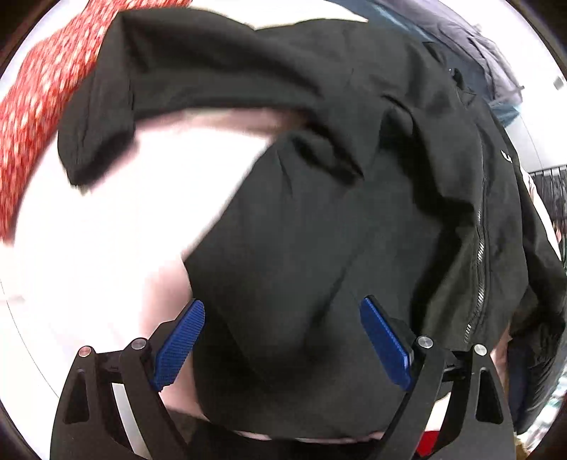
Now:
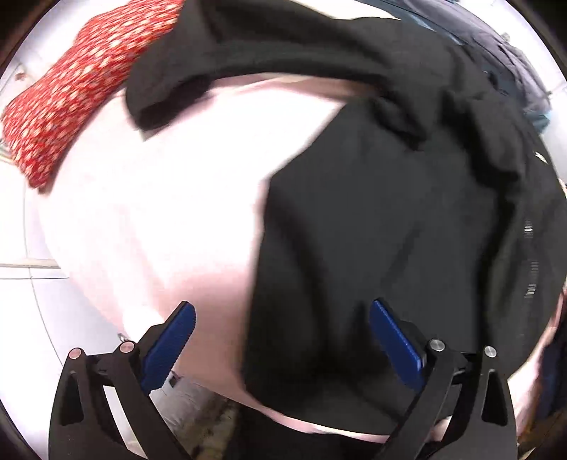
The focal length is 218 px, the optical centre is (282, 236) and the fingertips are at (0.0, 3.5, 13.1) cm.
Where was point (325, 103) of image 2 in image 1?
[252, 139]
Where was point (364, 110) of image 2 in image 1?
[295, 143]
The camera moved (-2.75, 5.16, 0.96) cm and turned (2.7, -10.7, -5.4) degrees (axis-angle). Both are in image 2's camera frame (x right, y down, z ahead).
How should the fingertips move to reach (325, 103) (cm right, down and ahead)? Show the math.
Match in image 1: (252, 139)
Lens distortion: too large to triangulate
Depth by eye ~ 19.2 cm
Right of the camera ~ 4.4 cm
Down from the camera ~ -13.7 cm
From the fingertips = (right, down, depth) - fingertips = (4.4, -13.7, 19.2) - (0.0, 3.5, 13.1) = (4.4, -17.2, 6.1) cm
Would the fingertips close on that exact spot? no
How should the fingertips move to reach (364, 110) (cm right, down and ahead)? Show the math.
Match in image 1: (295, 143)
Lens distortion: too large to triangulate
Depth by eye ~ 15.5 cm
Right of the camera ~ 7.0 cm
Down from the camera ~ -10.8 cm
From the fingertips = (right, down, depth) - fingertips = (7.0, -10.8, 15.5) - (0.0, 3.5, 13.1) = (7.0, -14.3, 2.4) cm
Would the fingertips close on that exact spot? no
